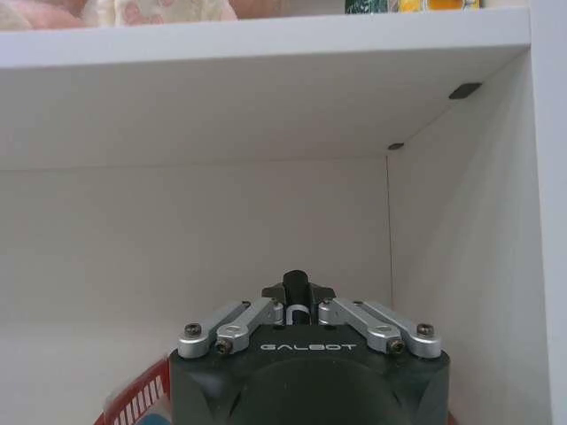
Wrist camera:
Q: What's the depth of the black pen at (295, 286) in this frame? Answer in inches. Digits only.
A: 9
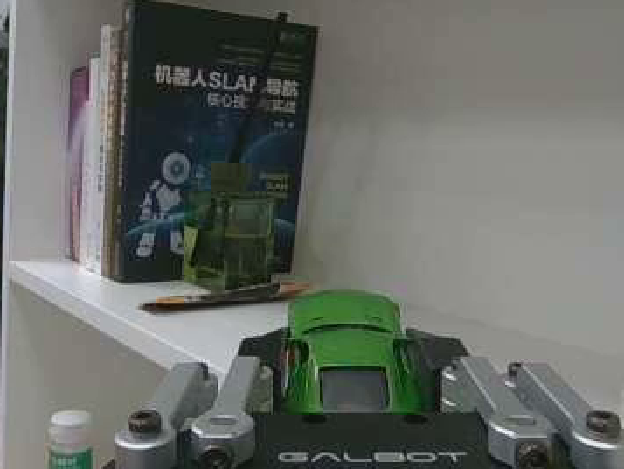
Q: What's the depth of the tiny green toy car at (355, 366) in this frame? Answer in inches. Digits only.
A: 8
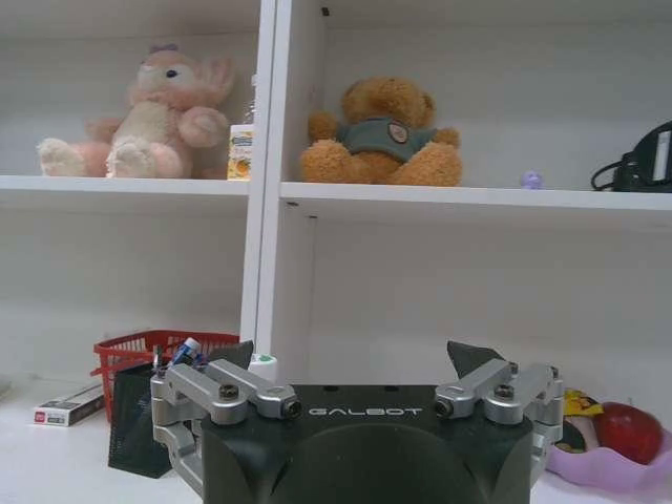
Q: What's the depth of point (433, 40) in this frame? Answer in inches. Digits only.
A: 28
